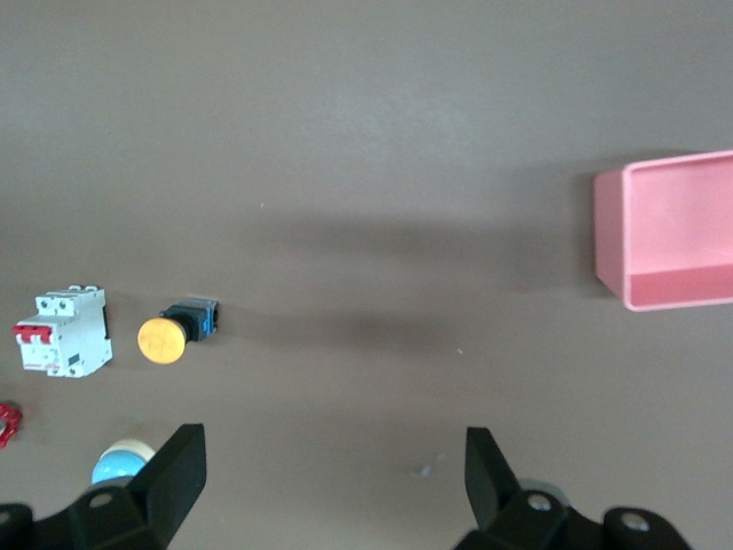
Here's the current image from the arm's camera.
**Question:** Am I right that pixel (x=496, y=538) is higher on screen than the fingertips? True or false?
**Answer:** False.

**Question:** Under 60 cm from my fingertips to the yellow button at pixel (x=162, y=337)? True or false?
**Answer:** true

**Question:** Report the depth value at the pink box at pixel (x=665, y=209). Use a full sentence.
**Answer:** Seen from the camera, the pink box at pixel (x=665, y=209) lies at a depth of 37.7 cm.

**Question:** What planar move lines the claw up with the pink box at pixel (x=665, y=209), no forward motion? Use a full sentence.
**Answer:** You point straight at the pink box at pixel (x=665, y=209) after moving 26.8 cm to the right and 9.2 cm up.

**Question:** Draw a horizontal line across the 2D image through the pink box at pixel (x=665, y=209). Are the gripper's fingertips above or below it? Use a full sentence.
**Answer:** The gripper's fingertips appear below the pink box at pixel (x=665, y=209) in the 2D image.

